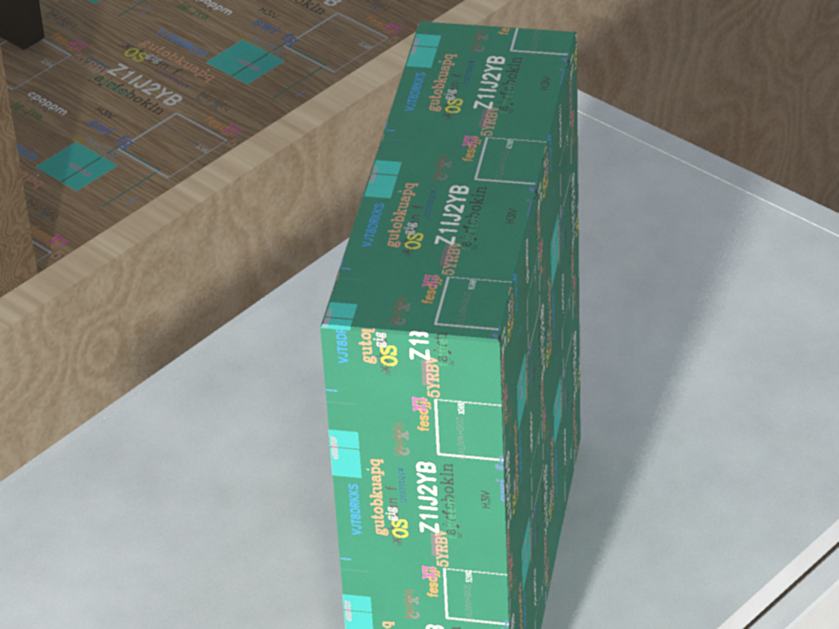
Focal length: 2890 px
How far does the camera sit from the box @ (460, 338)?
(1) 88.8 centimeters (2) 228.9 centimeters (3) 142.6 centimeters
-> 1
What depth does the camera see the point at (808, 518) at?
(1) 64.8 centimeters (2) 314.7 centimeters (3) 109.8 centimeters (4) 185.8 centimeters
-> 3
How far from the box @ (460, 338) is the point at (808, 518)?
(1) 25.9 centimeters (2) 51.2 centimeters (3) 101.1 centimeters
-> 1
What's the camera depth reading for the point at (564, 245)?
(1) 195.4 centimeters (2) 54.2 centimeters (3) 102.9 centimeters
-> 3
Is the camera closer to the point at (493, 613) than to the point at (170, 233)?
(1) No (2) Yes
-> 2
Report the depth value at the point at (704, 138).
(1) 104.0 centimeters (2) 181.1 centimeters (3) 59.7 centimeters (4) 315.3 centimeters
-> 2
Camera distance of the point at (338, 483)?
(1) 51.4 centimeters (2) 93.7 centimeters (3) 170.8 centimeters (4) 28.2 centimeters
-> 2
